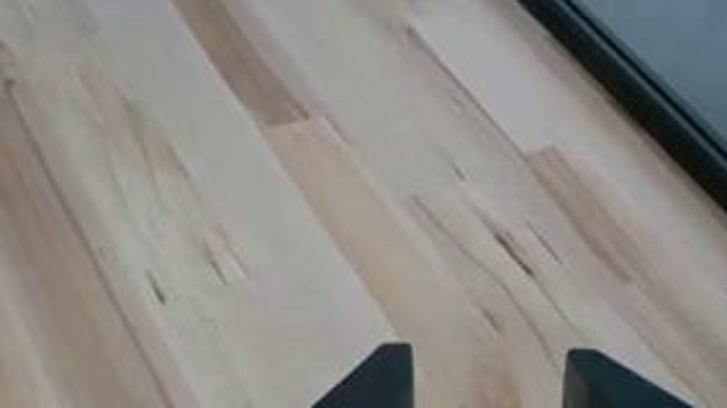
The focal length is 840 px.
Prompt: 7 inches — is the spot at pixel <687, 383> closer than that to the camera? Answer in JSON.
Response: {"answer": false}

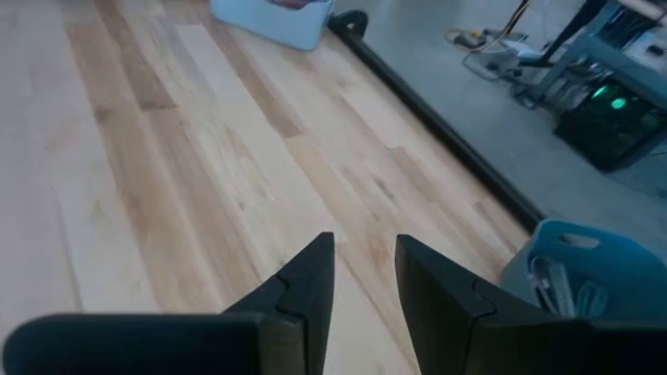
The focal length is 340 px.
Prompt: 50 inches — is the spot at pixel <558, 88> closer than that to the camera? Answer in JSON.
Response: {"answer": false}

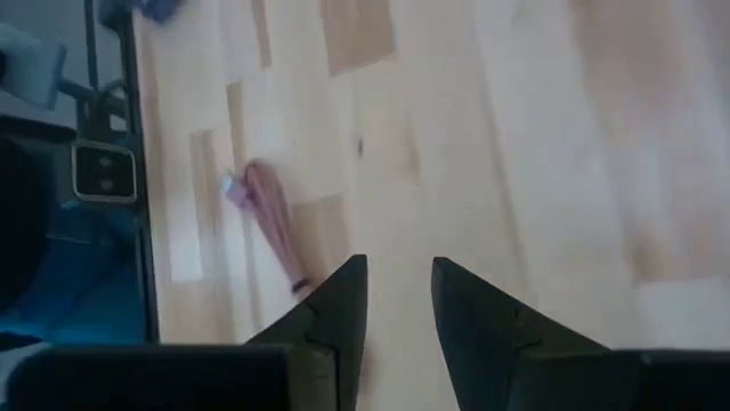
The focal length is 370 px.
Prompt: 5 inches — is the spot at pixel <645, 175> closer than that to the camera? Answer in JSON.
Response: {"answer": false}

